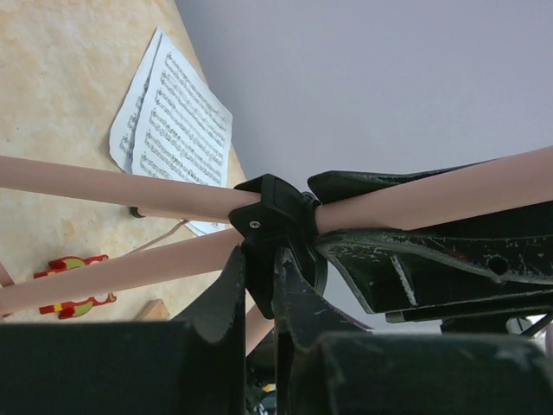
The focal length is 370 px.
The picture puts the spot at pixel x=474, y=32 at a depth of sixty-two centimetres.
Checking the spot at pixel x=263, y=152 against the spot at pixel x=319, y=235, the one with less depth is the spot at pixel x=319, y=235.
Relative to the camera, the spot at pixel x=404, y=42 sits at a depth of sixty-six centimetres.
Measured from the camera, the farther of the spot at pixel x=352, y=73 and the spot at pixel x=200, y=310 is the spot at pixel x=352, y=73.
The depth of the spot at pixel x=9, y=226 is thirty-one centimetres.
